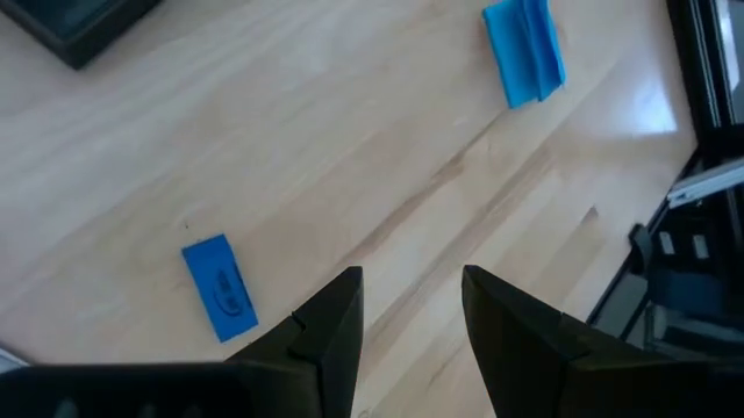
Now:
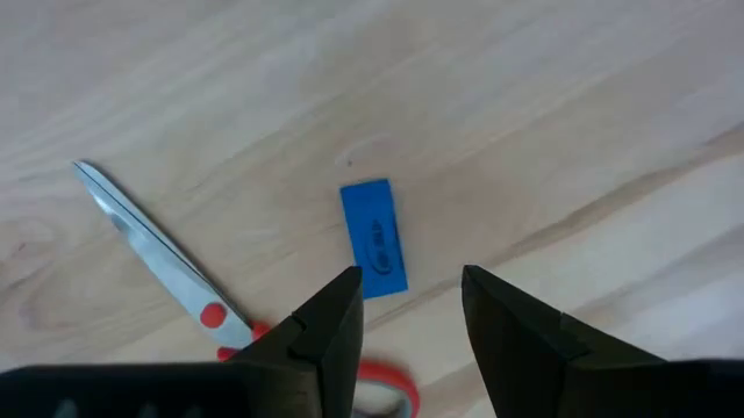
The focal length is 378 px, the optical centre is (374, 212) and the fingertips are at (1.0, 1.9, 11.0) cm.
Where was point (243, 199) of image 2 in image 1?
[82, 273]
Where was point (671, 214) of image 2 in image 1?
[428, 224]
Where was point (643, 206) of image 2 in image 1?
[410, 222]
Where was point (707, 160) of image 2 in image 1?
[441, 184]
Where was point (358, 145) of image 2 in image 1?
[191, 210]
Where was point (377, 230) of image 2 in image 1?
[223, 278]
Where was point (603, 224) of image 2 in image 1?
[390, 240]
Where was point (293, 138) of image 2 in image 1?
[128, 212]
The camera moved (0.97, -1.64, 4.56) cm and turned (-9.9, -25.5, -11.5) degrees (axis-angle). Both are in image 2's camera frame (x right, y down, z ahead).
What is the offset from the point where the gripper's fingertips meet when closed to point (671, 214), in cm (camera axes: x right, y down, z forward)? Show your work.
Match in image 1: (428, 224)
Lens distortion: too large to triangulate
Depth ≈ 17.5 cm
Right of the camera ≈ 13.9 cm
Down from the camera ≈ 0.1 cm
From the fingertips = (right, down, depth) - fingertips = (13.9, 0.1, 17.5) - (1.0, 1.9, 11.0) = (12.9, -1.8, 6.5) cm
Would the fingertips close on that exact spot? no
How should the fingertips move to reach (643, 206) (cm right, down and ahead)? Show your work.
Match in image 1: (410, 222)
Lens distortion: small, but the shift is too small to rely on once the turn is undone
Depth ≈ 17.3 cm
Right of the camera ≈ 12.5 cm
Down from the camera ≈ -0.3 cm
From the fingertips = (right, down, depth) - fingertips = (12.5, -0.3, 17.3) - (1.0, 1.9, 11.0) = (11.5, -2.2, 6.3) cm
Would the fingertips close on that exact spot? no
